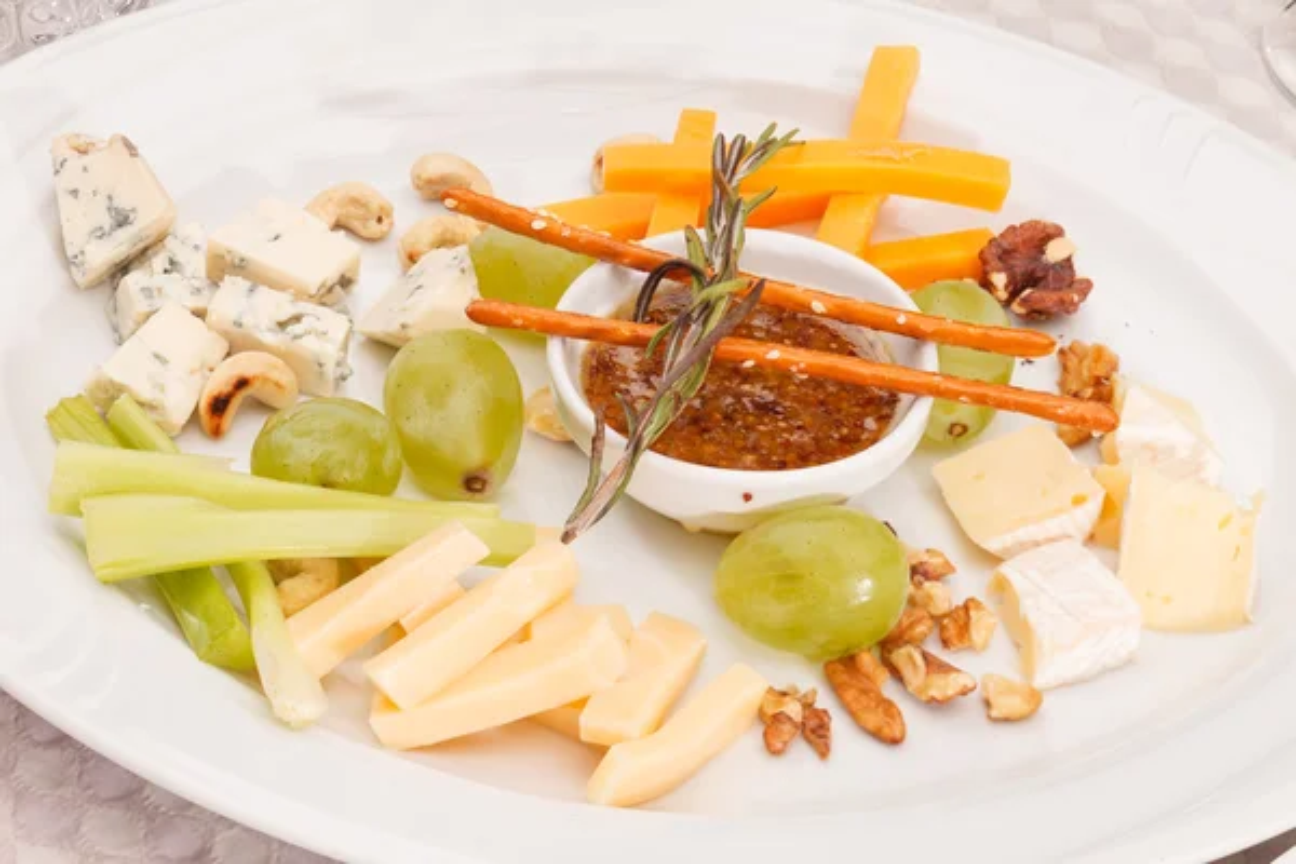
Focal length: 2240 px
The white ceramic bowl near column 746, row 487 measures 6 centimetres across.
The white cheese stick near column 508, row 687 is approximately 1 centimetre in width.
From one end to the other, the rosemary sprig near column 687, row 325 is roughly 8 centimetres.
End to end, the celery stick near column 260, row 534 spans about 7 centimetres.
